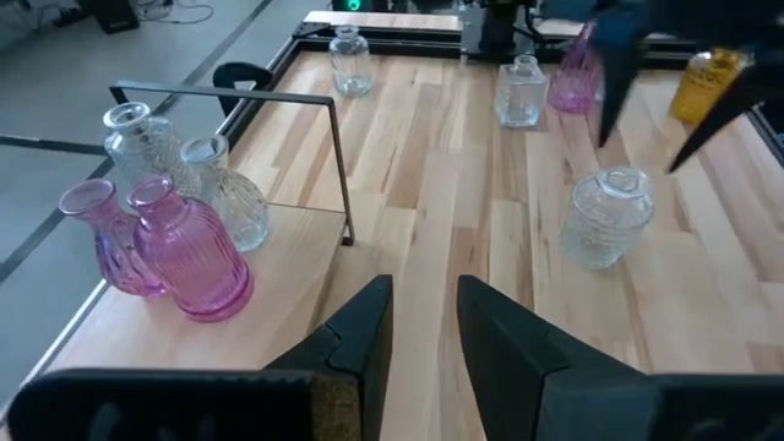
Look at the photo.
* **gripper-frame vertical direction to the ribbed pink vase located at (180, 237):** down
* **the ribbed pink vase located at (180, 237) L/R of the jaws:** left
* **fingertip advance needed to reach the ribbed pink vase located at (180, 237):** 6.4 inches
